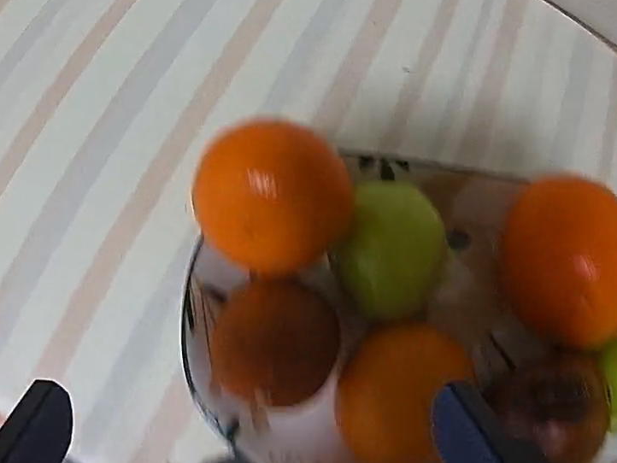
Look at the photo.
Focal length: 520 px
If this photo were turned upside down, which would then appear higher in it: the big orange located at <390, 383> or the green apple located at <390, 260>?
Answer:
The big orange
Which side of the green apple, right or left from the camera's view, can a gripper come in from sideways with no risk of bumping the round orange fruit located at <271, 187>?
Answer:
Right
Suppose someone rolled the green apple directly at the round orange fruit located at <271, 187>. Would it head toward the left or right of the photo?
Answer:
Left
